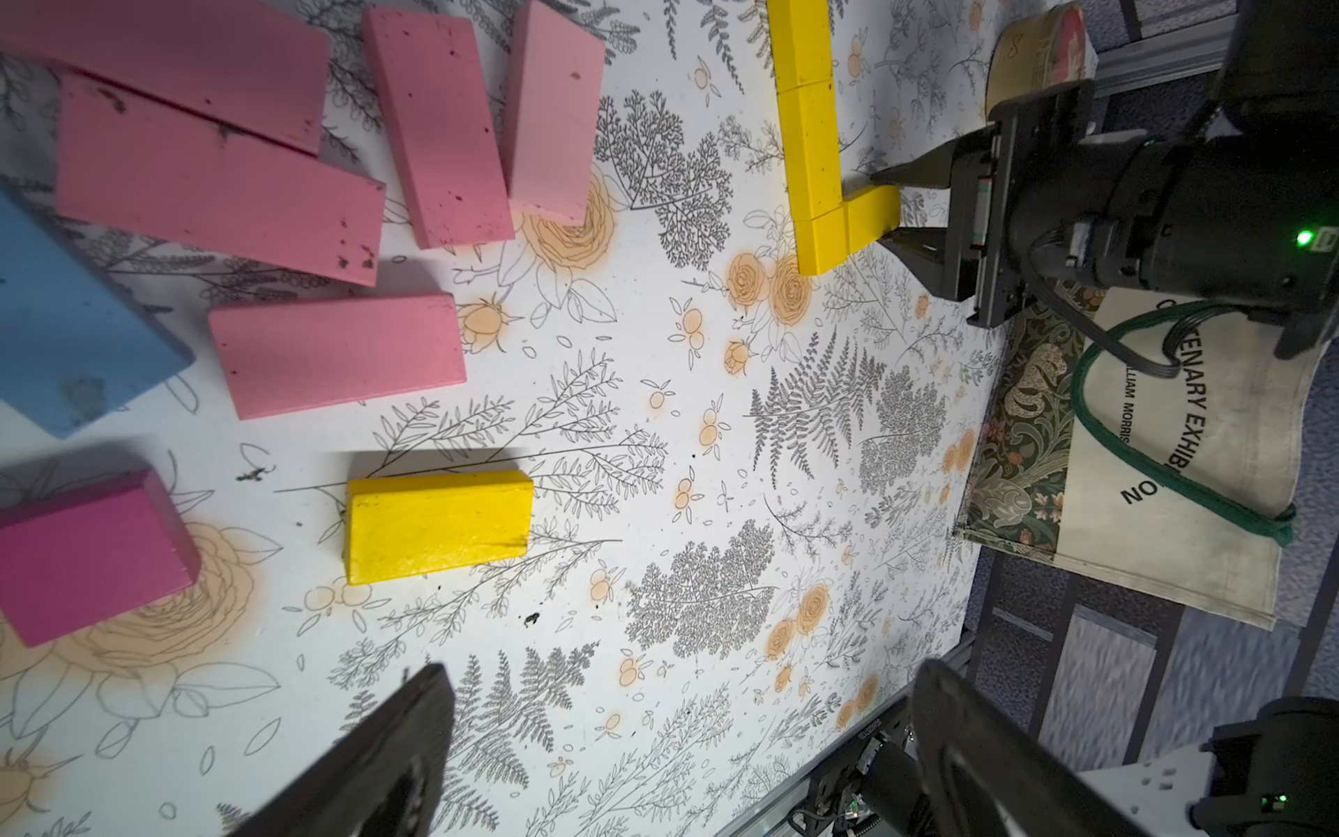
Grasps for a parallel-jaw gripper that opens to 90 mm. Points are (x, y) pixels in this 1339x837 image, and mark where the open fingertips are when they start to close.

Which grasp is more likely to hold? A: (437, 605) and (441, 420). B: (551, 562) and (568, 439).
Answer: A

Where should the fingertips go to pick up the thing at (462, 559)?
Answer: [[438, 586], [446, 443]]

